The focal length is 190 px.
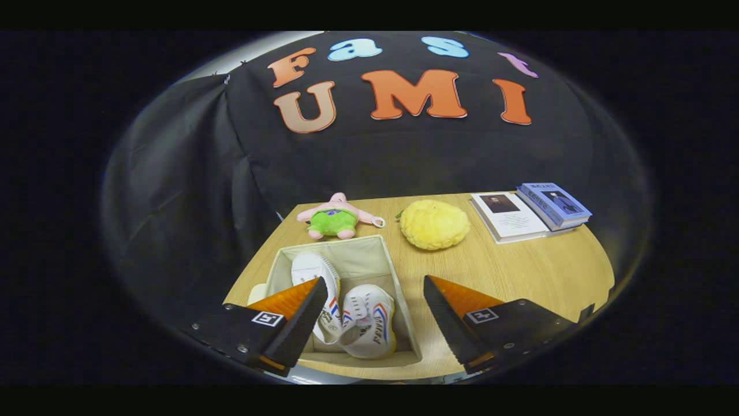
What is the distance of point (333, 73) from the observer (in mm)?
445

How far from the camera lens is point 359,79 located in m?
0.455

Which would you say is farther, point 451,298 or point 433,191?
point 433,191

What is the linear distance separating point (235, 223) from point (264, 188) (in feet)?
0.695

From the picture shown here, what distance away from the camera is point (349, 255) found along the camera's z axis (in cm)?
29.6

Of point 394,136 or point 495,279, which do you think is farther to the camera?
point 394,136

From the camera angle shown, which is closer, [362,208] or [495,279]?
[495,279]

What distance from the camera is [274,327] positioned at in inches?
2.56

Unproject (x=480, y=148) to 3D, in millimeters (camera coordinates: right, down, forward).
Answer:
(376, -185, 530)

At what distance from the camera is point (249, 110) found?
49.5 cm

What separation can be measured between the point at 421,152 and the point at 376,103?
0.708ft

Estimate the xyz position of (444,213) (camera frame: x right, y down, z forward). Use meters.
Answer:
(0.148, 0.023, 0.356)

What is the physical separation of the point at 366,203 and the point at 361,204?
0.058ft

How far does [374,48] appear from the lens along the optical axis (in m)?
0.391

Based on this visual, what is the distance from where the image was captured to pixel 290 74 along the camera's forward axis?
437 millimetres

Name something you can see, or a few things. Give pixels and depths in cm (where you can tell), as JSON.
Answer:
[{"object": "yellow round plush", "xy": [435, 224], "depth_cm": 34.3}, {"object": "open beige fabric storage box", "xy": [369, 258], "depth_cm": 30.1}, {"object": "bare wooden tabletop", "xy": [537, 265]}]

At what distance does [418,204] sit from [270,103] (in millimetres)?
585

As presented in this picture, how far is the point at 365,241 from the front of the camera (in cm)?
28.3
